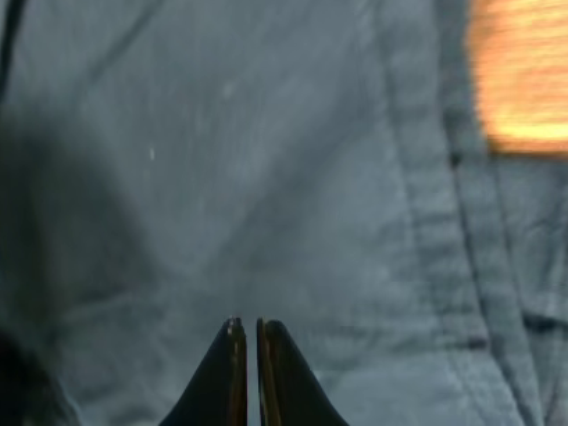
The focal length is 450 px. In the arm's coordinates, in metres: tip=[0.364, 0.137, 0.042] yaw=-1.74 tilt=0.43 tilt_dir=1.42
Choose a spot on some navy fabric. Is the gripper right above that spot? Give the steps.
Navy fabric: at (214, 160)
Going straight down, the gripper lands at: (327, 232)
Offset right in the image ≈ -0.037 m
Offset up in the image ≈ 0.017 m
Image right, in the arm's axes = (cos(yaw), sin(yaw)) = (cos(-1.74), sin(-1.74)) = (-0.168, -0.986)
Image up, in the arm's axes = (-sin(yaw), cos(yaw)) = (0.986, -0.168)
Move = offset right × image right + offset up × image up = -0.037 × (-0.168, -0.986) + 0.017 × (0.986, -0.168) = (0.023, 0.034) m
New position = tip + move = (0.364, 0.137) + (0.023, 0.034) = (0.387, 0.171) m
Length of the move = √(0.023² + 0.034²) = 0.041 m
Lined up (within 0.02 m)? 0.041 ≥ 0.02, so no
